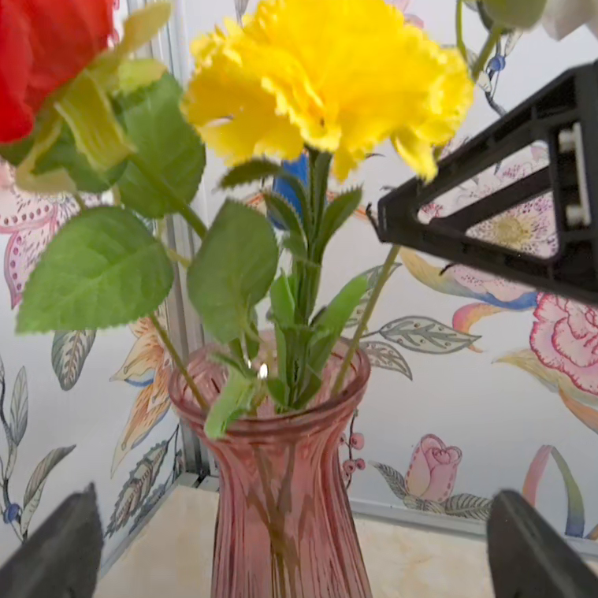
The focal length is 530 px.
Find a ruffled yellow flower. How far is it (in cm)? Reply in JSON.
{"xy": [326, 76], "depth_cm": 13.0}
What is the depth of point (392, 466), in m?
0.537
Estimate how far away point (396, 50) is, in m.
0.132
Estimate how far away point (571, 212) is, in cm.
15.4
